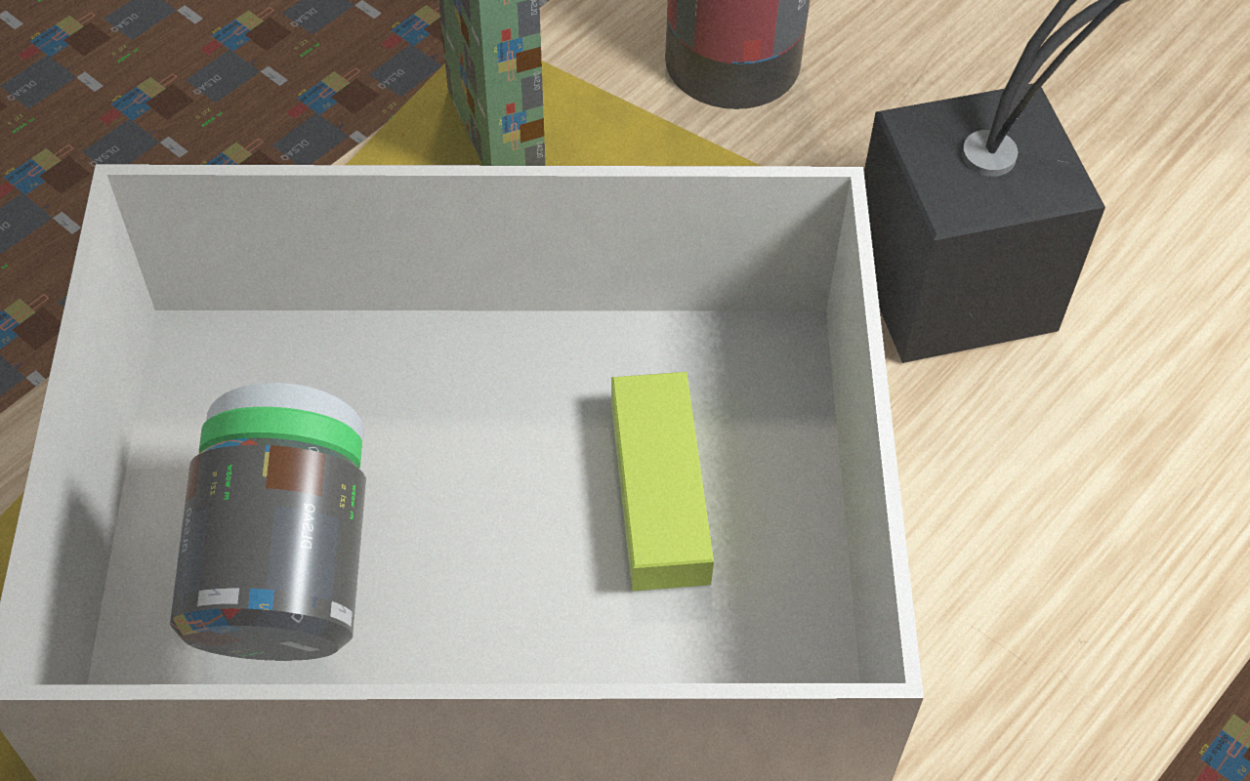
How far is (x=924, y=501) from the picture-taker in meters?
0.93

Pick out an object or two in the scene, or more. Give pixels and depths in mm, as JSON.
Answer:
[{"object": "block", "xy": [660, 482], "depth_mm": 895}]

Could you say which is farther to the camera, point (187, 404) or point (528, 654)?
point (187, 404)

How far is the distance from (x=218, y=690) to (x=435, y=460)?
0.23 m

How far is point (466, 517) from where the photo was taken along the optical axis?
913mm

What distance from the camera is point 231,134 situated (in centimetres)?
226.5

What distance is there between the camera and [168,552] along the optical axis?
0.90m

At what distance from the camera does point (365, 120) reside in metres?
2.28

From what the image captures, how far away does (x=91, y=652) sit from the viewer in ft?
2.83

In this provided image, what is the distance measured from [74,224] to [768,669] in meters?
1.56

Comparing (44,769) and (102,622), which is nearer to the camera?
(44,769)

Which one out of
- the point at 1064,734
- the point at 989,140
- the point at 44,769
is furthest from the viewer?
the point at 989,140

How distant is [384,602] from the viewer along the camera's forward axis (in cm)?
88.4

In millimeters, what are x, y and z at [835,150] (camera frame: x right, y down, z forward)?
(131, -149, 1069)

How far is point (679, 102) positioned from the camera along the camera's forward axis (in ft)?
3.58

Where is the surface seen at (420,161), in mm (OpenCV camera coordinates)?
(-126, -141, 1058)

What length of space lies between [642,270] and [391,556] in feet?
0.69

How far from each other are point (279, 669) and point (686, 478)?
22.8 cm
